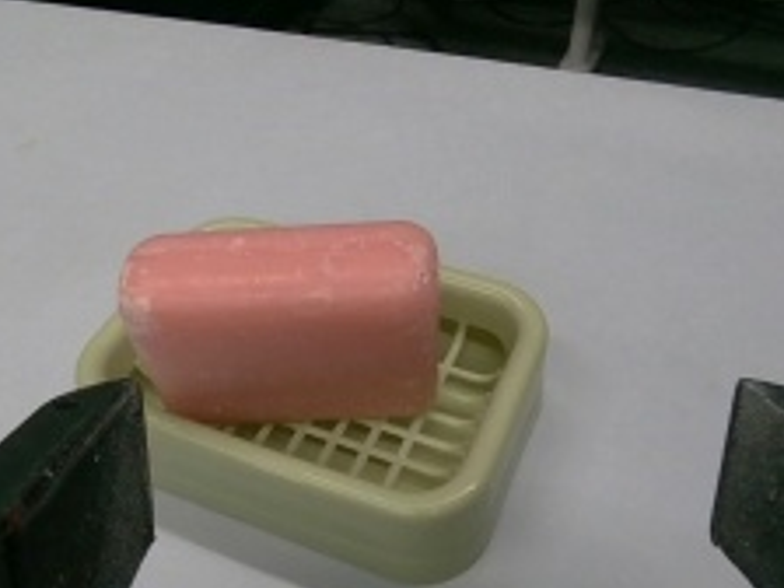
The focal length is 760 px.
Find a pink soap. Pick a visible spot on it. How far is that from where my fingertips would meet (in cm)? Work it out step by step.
Where the fingertips would meet: at (430, 439), depth ≈ 11.2 cm
Pink soap: at (281, 316), depth ≈ 17.9 cm
Ahead = object depth - fingertip depth = 17.9 - 11.2 = 6.7 cm
Right of the fingertips ≈ -2.9 cm
Down from the fingertips ≈ -2.5 cm
Total distance = √(ahead² + right² + down²) = √(6.7² + (-2.9)² + (-2.5)²) = 7.7 cm
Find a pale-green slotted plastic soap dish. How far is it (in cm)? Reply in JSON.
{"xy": [379, 491], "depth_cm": 18.3}
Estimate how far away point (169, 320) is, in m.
0.180
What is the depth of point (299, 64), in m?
0.373
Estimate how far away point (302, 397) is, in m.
0.201
